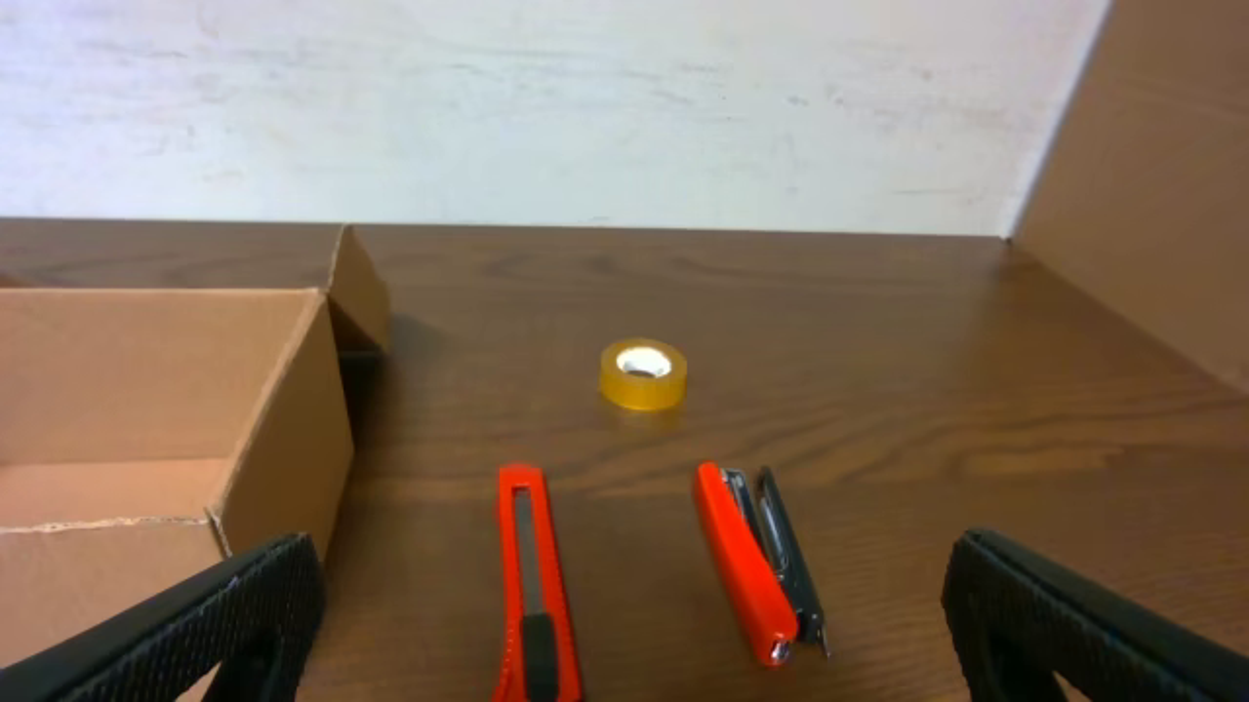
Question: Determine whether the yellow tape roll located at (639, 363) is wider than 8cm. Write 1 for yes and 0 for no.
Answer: 0

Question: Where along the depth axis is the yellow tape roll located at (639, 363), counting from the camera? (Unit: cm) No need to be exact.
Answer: Around 42cm

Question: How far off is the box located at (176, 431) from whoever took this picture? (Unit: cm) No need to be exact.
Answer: Around 31cm

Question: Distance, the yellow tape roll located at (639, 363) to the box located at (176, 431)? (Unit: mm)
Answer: Around 258mm

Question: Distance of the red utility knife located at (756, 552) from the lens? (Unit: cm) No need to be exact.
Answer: Around 28cm

